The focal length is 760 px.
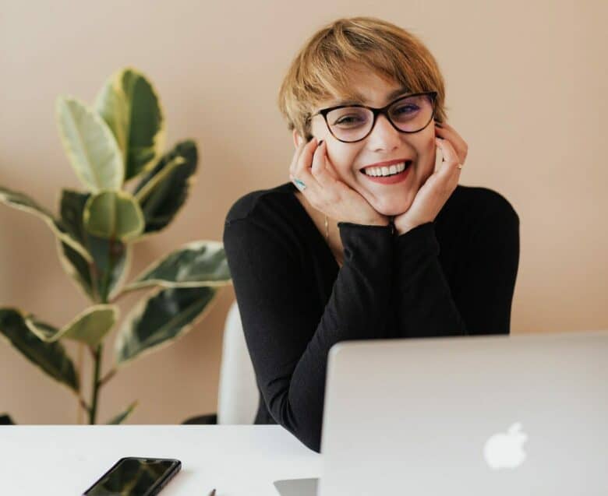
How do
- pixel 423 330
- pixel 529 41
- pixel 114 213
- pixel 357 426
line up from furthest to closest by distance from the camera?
pixel 529 41 → pixel 114 213 → pixel 423 330 → pixel 357 426

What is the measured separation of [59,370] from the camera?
81.4 inches

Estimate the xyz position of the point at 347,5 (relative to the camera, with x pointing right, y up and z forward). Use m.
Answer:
(0.13, 0.73, 2.29)

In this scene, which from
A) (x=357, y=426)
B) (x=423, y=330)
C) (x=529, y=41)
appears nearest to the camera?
(x=357, y=426)

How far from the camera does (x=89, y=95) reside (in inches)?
87.8

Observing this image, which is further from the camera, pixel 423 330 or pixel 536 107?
pixel 536 107

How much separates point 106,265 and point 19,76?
62 centimetres

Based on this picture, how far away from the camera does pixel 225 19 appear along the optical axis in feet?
7.38

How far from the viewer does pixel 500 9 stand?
2346mm

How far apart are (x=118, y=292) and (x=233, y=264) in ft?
2.88

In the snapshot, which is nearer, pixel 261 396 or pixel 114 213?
pixel 261 396

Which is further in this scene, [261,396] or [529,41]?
[529,41]

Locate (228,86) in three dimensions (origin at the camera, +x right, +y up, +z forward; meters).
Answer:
(-0.22, 0.48, 2.27)

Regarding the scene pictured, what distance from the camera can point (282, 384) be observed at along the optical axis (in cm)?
120

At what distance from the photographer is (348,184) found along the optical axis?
1.35 m

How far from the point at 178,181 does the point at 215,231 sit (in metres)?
0.27

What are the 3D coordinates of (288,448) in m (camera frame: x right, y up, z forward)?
(-0.02, -0.30, 1.12)

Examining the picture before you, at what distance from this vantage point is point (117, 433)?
1.17 meters

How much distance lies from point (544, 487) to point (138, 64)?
5.94 feet

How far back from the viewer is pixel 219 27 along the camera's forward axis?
2248mm

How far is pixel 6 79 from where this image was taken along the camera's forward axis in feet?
7.16

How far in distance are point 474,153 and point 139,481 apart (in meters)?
1.72

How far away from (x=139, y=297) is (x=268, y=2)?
969 millimetres
